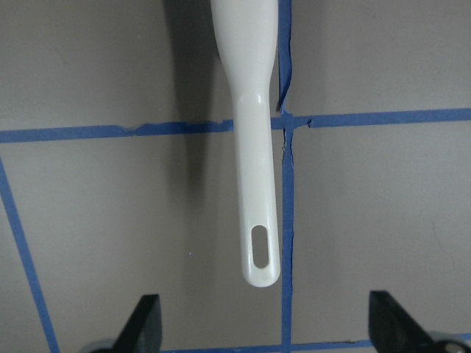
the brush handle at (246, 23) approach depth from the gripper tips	4.3 cm
